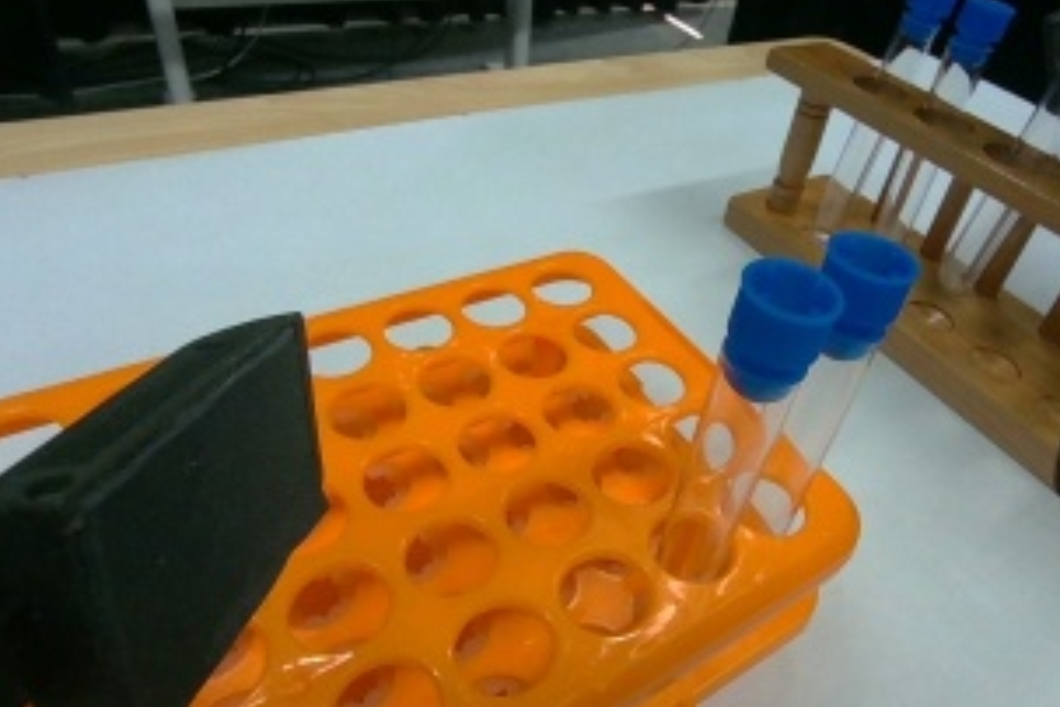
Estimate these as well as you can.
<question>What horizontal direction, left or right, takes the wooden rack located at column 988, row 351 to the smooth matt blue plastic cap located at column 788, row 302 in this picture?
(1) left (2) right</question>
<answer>(1)</answer>
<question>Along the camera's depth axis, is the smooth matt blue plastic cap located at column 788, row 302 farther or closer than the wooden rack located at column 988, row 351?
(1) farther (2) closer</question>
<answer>(2)</answer>
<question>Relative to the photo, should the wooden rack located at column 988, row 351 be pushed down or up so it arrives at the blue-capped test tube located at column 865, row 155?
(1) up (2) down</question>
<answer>(1)</answer>
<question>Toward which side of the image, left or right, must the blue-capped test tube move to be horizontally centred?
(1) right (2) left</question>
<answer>(2)</answer>
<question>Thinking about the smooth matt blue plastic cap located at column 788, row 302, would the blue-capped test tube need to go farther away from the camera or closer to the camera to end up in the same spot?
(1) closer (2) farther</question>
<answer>(1)</answer>
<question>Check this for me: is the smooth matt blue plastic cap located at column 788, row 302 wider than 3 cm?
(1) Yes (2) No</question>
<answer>(2)</answer>
